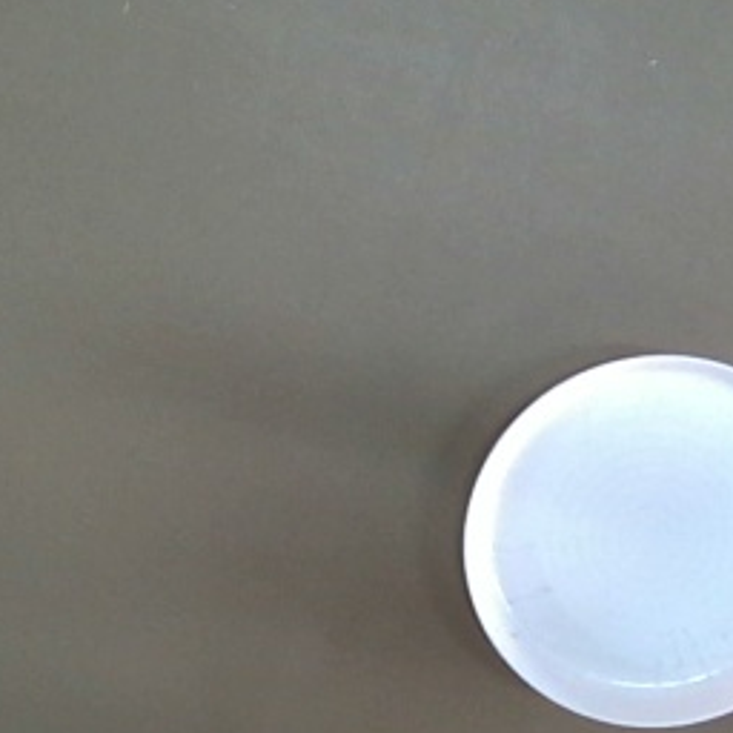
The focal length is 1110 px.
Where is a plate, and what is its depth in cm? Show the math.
Position in the image: (657, 525)
Edge pixels: (658, 356), (658, 725)
Size in the image = 725 - 356 = 369 px
Real size ≈ 18.5 cm
Distance = focal length * real size / size in the image = 1110 * 18.5 / 369 = 55.7 cm
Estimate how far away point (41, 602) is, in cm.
56.4
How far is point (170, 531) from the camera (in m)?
0.554
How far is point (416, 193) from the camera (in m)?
0.518
